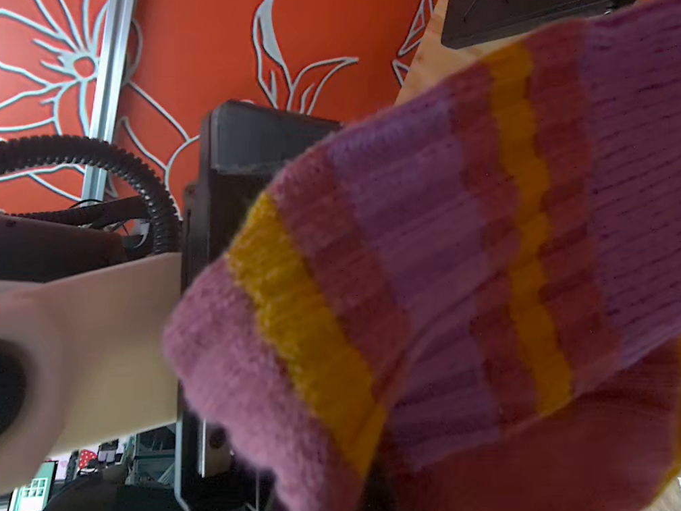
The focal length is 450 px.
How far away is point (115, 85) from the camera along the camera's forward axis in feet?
1.990

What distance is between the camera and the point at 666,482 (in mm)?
124

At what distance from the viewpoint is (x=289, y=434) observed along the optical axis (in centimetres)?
7.4

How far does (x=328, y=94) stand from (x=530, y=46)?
678 millimetres

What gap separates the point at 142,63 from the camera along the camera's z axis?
0.616m

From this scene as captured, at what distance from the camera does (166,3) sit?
0.581 metres

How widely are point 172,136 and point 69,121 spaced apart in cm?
14.1

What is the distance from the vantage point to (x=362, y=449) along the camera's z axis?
7.8cm

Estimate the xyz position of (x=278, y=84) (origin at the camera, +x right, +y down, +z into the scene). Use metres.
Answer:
(-0.100, -0.256, 0.695)

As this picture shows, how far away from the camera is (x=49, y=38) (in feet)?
1.840

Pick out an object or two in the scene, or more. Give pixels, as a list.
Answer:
- purple sock (507, 252)

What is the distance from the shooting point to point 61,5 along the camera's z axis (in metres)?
0.544

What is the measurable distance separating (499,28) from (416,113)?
495 millimetres

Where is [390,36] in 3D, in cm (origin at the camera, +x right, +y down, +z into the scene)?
(8.1, -33.4, 70.1)
